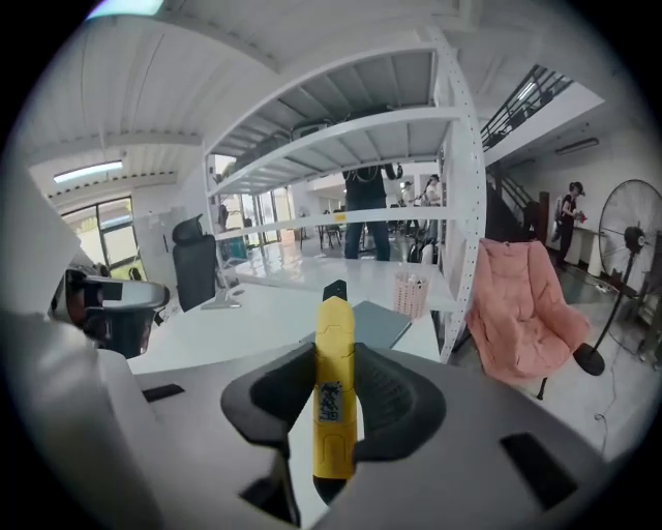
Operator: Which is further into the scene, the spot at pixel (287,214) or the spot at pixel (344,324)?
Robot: the spot at pixel (287,214)
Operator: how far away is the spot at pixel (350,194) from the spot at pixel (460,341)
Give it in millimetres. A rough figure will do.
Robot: 1614 mm
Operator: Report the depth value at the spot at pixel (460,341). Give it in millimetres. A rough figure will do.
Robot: 995 mm
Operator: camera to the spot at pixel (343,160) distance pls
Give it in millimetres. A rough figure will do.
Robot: 1114 mm
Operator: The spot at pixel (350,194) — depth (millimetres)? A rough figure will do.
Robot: 1410 mm
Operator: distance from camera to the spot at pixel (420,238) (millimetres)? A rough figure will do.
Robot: 1759 mm
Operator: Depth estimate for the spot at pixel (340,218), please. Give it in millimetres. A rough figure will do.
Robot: 769 mm
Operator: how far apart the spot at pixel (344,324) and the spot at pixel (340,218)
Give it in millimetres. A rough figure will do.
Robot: 719 mm
